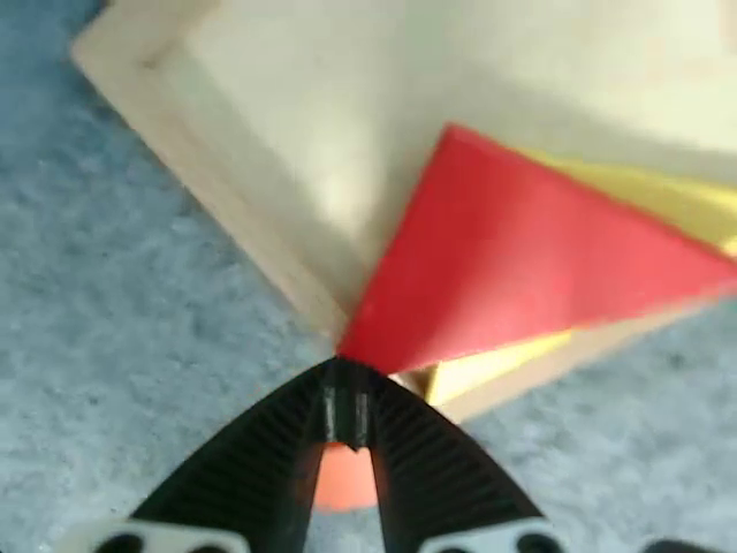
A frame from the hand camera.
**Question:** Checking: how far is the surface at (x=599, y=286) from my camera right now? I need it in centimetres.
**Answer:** 10.7

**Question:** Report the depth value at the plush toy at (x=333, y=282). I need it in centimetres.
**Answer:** no plush toy visible

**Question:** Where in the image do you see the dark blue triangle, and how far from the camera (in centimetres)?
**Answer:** not visible

